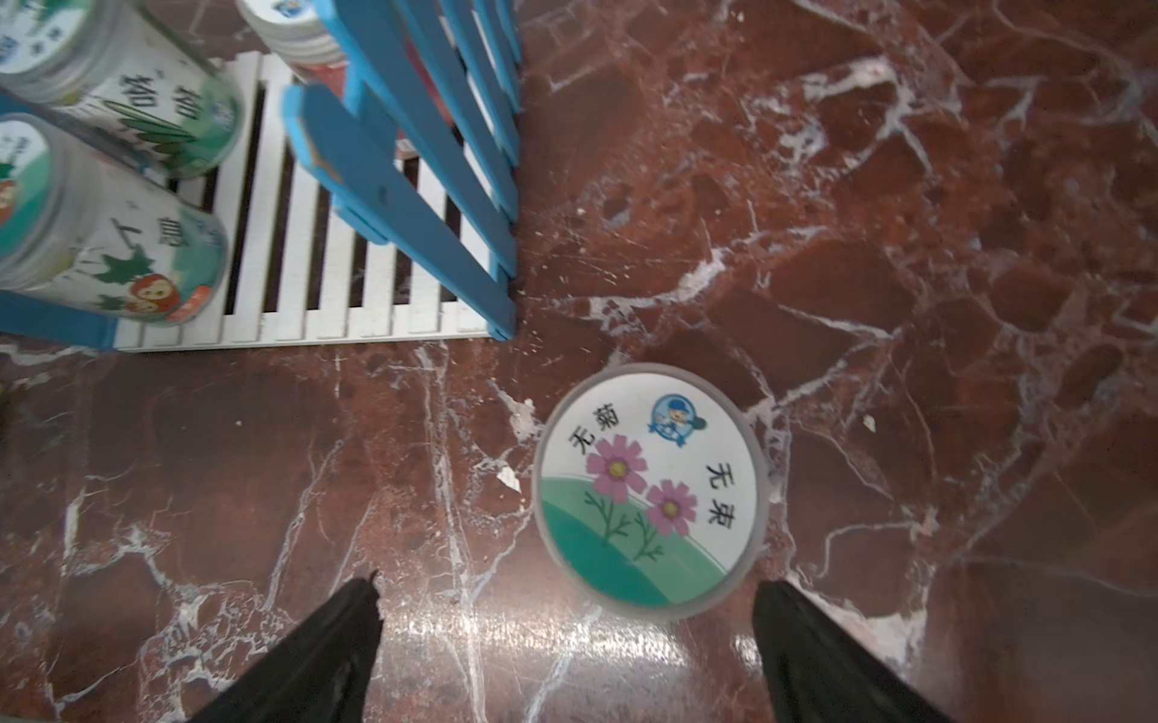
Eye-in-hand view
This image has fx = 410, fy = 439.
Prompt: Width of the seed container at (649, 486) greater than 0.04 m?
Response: Yes.

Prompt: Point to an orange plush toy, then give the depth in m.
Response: I can't find the orange plush toy in this picture.

